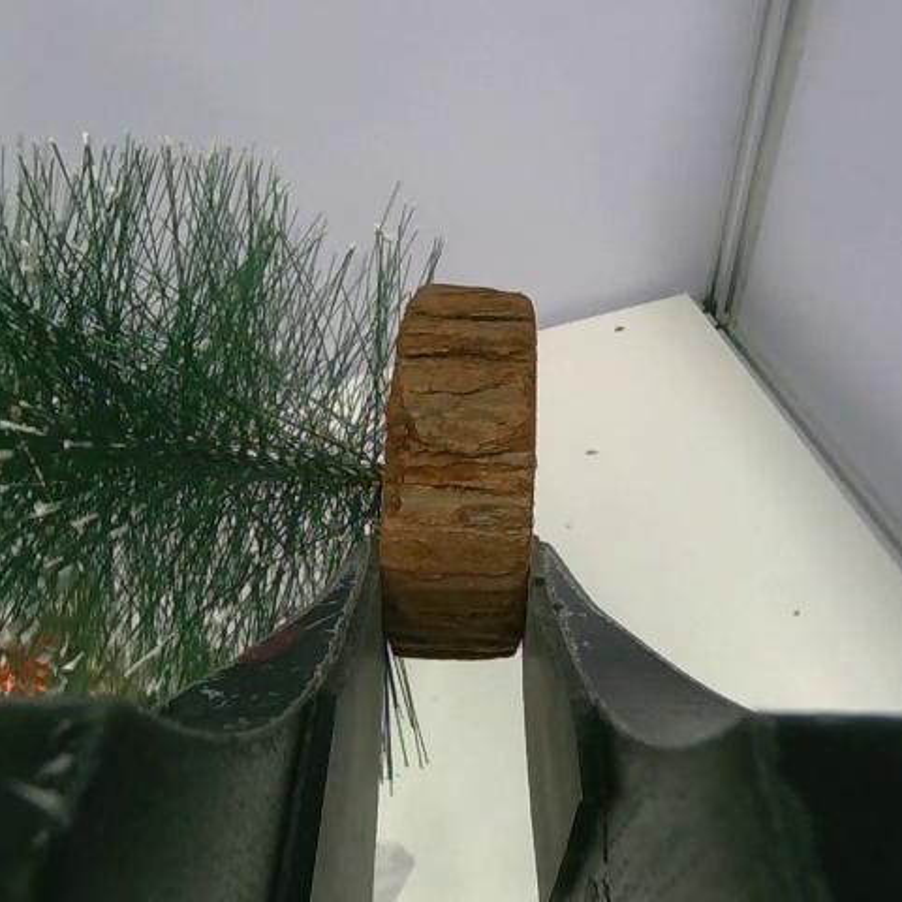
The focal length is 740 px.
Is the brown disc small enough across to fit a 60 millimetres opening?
yes

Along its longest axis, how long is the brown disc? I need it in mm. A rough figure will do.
67 millimetres

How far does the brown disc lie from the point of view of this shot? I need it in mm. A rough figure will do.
123 millimetres

